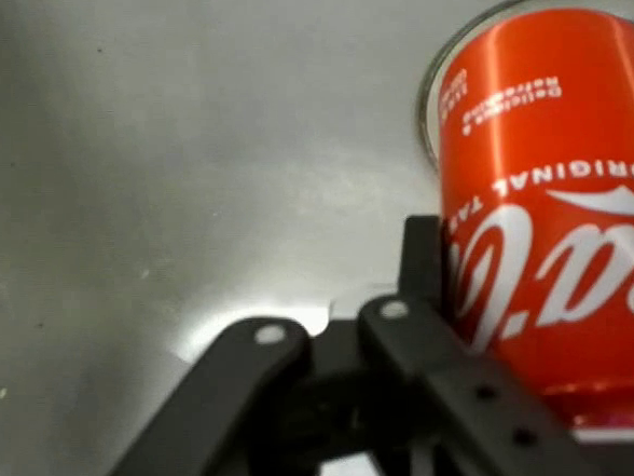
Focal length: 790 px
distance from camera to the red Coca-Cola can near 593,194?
13.4 centimetres

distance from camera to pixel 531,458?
8.2 centimetres

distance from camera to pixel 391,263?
33.8 centimetres

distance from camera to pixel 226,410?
10.5 centimetres

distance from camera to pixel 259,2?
24.8 centimetres

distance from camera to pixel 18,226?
25.1 centimetres

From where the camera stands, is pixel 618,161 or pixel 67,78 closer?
pixel 618,161

